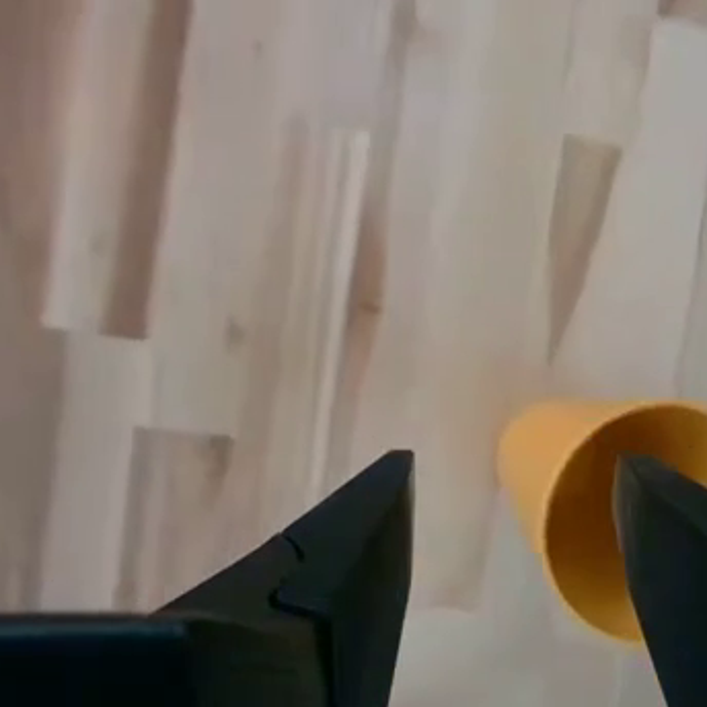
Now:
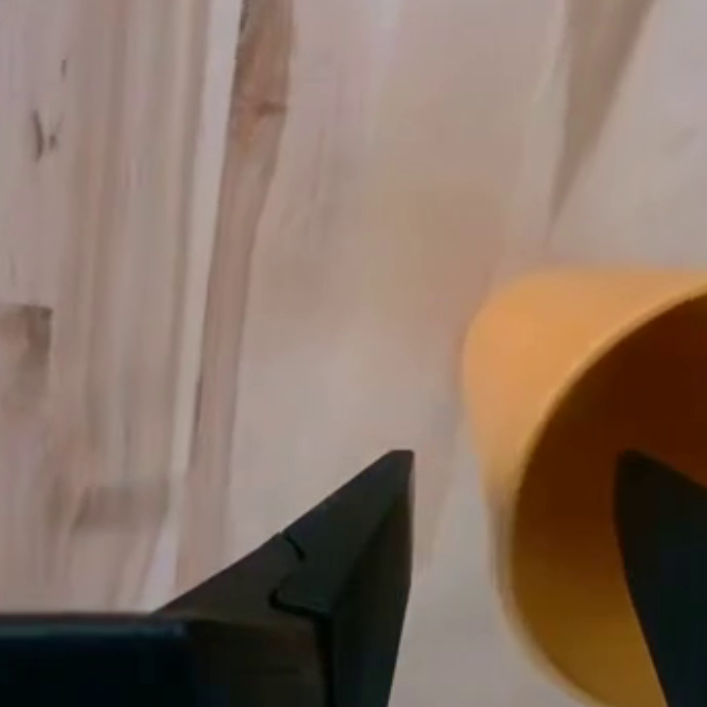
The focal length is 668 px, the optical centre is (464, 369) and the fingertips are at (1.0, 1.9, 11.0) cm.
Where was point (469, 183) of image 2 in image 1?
[494, 347]
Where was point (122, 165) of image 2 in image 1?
[280, 348]
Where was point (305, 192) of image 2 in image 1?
[391, 360]
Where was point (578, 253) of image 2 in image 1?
[565, 390]
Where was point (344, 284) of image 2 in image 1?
[417, 416]
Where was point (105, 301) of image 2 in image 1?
[266, 433]
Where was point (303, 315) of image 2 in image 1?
[391, 437]
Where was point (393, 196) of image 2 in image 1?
[446, 358]
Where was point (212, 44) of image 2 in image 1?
[337, 273]
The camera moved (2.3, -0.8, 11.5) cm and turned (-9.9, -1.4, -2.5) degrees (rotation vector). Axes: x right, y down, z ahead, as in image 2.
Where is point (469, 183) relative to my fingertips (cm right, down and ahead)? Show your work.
In image 1: (494, 347)
Lens distortion: small
With the camera's turn undone = (494, 347) rotated by (9.9, 1.4, 2.5) degrees = (515, 231)
Shift in y = 231 − 183 = 48 px
Pixels from centre = 231 − 369 = -138 px
Depth = (focal length × move down − pixels from centre × move ahead) ÷ shift = (668 × (-0.8) − (-138) × 11.5) ÷ 48 = (-534.4 − (-1587)) ÷ 48 = 1052.6 ÷ 48 = 21.9 cm
Right of the camera = (x − centre x) × depth ÷ focal length = (469 − 464) × 21.9 ÷ 668 = 0.2 cm
Down from the camera = (y − centre y) × depth ÷ focal length = (183 − 369) × 21.9 ÷ 668 = -6.1 cm
Offset = (right, down, depth) − fingertips = (0.2, -6.1, 21.9) − (1.0, 1.9, 11.0) = (-0.8, -8.0, 10.9) cm
Between the fingers? no
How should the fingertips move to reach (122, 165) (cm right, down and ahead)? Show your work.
In image 1: (280, 348)
Lens distortion: small
With the camera's turn undone = (280, 348) rotated by (9.9, 1.4, 2.5) degrees = (297, 223)
Shift in x = 297 − 122 = 175 px
Pixels from centre = 297 − 464 = -167 px
Depth = (focal length × move right − pixels from centre × move ahead) ÷ shift = (668 × 2.3 − (-167) × 11.5) ÷ 175 = (1536.4 − (-1920.5)) ÷ 175 = 3456.9 ÷ 175 = 19.8 cm
Right of the camera ≈ -10.3 cm
Down from the camera ≈ -6.1 cm
Offset = (right, down, depth) − fingertips = (-10.3, -6.1, 19.8) − (1.0, 1.9, 11.0) = (-11.3, -8.0, 8.8) cm
Between the fingers? no
